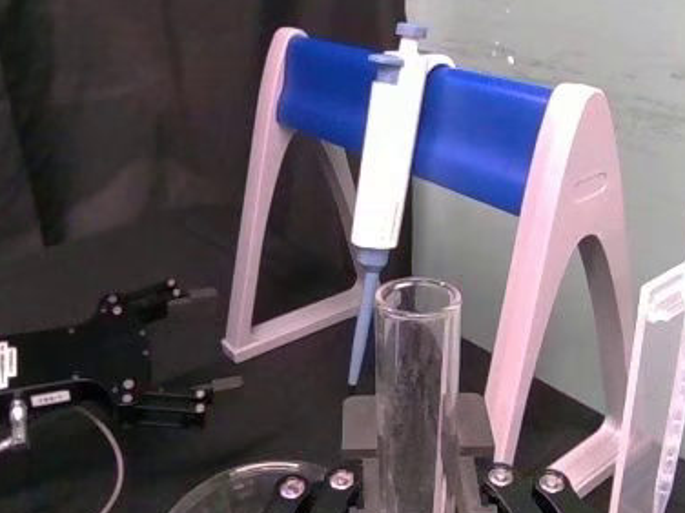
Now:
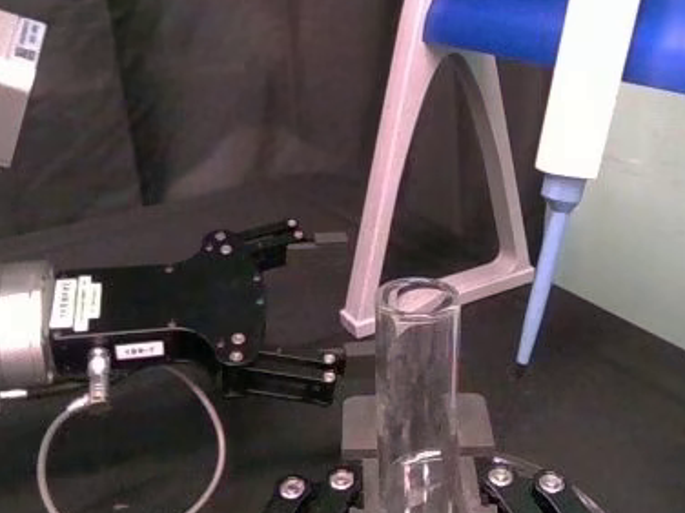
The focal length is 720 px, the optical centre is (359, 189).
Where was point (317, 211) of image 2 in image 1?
[205, 244]
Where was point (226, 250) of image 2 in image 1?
[117, 310]
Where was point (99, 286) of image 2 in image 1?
[14, 349]
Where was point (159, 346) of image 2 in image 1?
[66, 394]
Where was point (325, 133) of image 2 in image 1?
[211, 169]
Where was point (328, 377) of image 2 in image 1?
[199, 408]
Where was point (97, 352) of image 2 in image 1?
[16, 403]
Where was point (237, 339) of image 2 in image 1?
[128, 384]
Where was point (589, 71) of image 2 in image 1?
[383, 173]
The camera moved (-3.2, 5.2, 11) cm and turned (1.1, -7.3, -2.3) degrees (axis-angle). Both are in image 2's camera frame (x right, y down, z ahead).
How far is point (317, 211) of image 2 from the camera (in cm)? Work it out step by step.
In image 1: (205, 244)
Lens distortion: small
With the camera's turn undone = (205, 244) rotated by (-1.1, 7.3, 2.3) degrees = (296, 252)
Disparity in y = 252 - 211 = 41 px
Pixels from centre = 252 - 189 = 63 px
Depth = (focal length * move down - pixels from centre * move ahead) / disparity = (720 * 5.2 - 63 * 11) / 41 = (3744 - 693) / 41 = 3051 / 41 = 74.4 cm
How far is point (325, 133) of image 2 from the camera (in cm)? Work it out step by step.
In image 1: (211, 169)
Lens distortion: small
With the camera's turn undone = (211, 169) rotated by (-1.1, 7.3, 2.3) degrees = (305, 179)
Disparity in y = 179 - 133 = 46 px
Pixels from centre = 179 - 189 = -10 px
Depth = (focal length * move down - pixels from centre * move ahead) / disparity = (720 * 5.2 - (-10) * 11) / 46 = (3744 - (-110)) / 46 = 3854 / 46 = 83.8 cm
